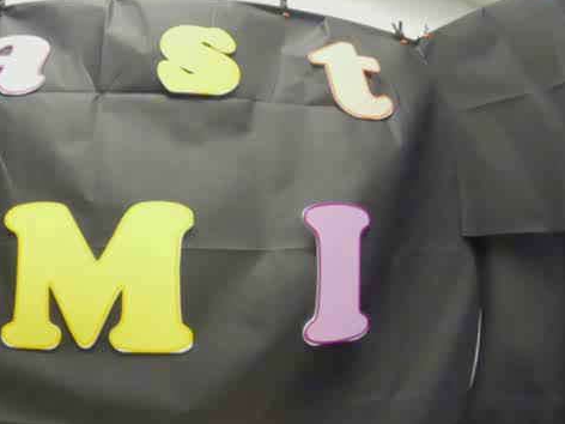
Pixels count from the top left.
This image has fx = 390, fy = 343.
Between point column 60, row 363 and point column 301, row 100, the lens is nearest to point column 60, row 363.
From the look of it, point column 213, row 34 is 98.1 cm from the camera.
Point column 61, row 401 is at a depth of 49.9 cm.
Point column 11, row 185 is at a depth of 60.1 cm.
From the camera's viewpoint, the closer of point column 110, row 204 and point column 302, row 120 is point column 110, row 204.
